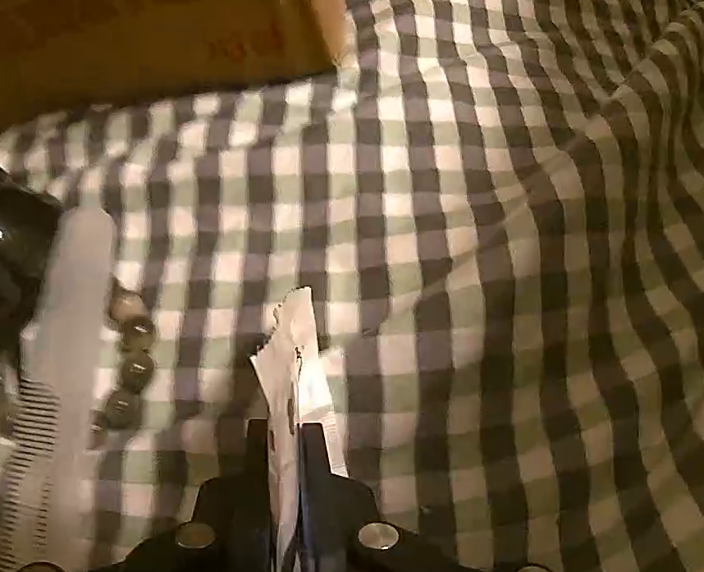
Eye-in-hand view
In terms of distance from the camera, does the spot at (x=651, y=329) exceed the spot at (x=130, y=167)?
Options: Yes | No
No
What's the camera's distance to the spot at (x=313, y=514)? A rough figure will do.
3 inches
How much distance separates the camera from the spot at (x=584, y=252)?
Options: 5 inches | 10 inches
5 inches
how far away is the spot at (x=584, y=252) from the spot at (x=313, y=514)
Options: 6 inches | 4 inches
4 inches
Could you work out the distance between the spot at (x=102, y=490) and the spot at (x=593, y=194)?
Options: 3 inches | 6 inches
6 inches
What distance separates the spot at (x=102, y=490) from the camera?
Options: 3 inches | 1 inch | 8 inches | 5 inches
5 inches
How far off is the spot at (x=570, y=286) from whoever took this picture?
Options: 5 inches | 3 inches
5 inches
